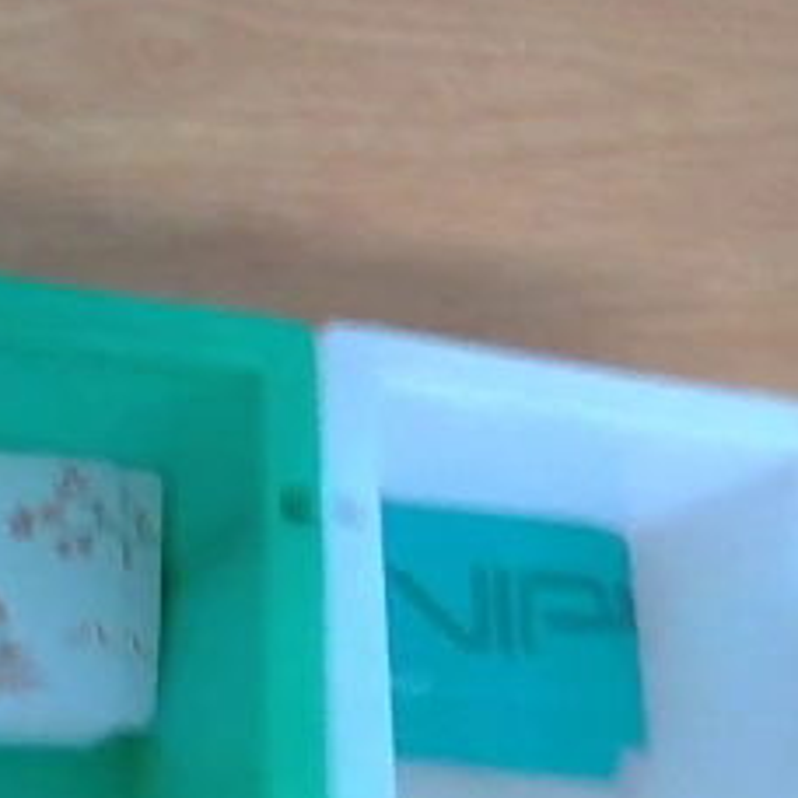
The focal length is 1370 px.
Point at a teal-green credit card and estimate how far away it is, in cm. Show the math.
Location: (516, 666)
Opposite edges: (512, 516), (512, 768)
Size in pixels = 768 − 516 = 252 px
Actual size ≈ 5.7 cm
Depth = focal length × actual size ÷ size in pixels = 1370 × 5.7 ÷ 252 = 31.0 cm
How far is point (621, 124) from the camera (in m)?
0.403
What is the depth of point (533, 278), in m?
0.372
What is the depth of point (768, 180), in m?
0.418
